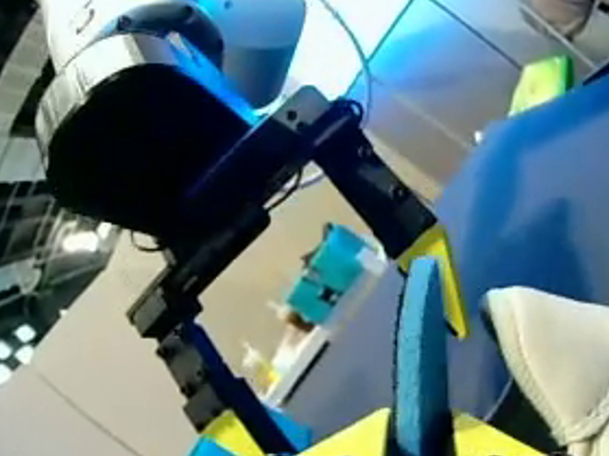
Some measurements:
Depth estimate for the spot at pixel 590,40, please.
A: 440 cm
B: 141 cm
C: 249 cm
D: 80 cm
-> B
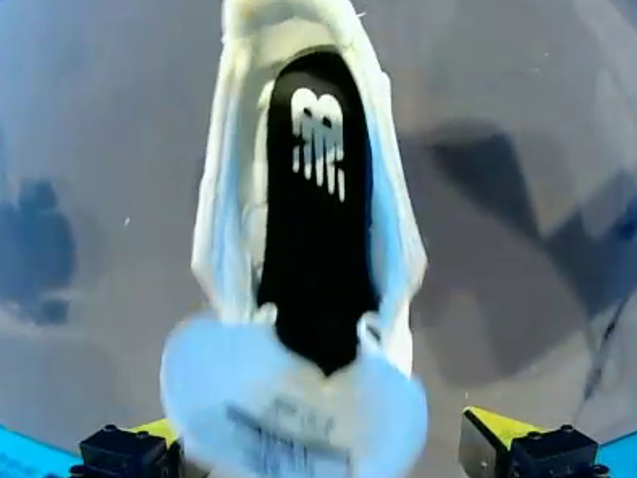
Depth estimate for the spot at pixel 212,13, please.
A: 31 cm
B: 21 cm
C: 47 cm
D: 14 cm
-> B
